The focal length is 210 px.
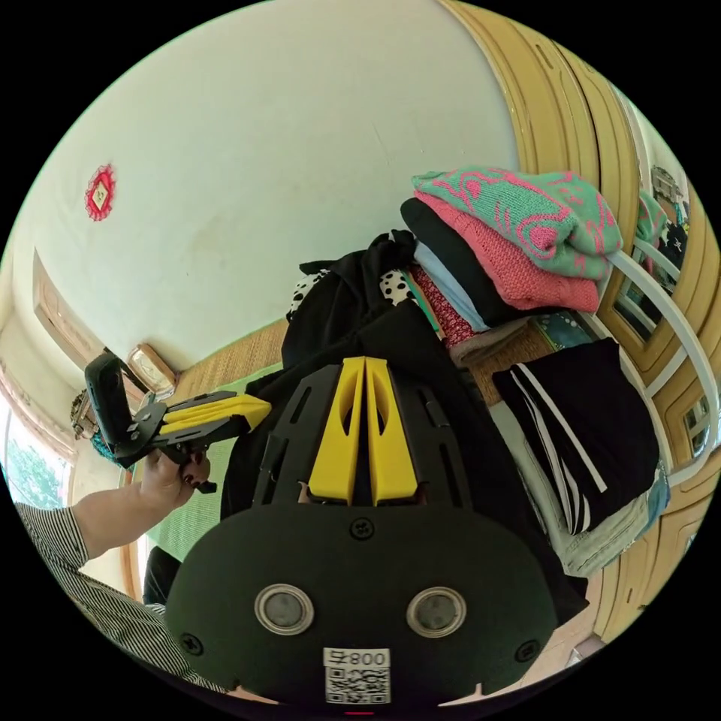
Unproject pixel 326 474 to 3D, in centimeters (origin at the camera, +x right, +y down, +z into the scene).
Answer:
(-1.3, 3.5, 6.3)

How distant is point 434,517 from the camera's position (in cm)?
4.6

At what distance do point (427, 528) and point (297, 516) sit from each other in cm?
3.4

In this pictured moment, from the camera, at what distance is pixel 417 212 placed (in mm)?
299

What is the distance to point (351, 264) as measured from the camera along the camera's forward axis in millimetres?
413

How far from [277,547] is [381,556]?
0.03 metres

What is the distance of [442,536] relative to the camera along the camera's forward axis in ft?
0.14

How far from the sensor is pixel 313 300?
38.4 centimetres

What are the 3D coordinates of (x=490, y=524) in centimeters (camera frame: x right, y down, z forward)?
(3.4, 4.4, 4.3)

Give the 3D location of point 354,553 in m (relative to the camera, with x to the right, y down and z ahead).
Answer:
(-0.003, 0.045, 0.039)

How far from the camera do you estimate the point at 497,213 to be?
0.16 metres

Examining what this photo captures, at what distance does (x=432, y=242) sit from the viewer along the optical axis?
0.28 metres

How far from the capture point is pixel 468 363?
31.1cm

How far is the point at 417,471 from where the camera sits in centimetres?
6.4
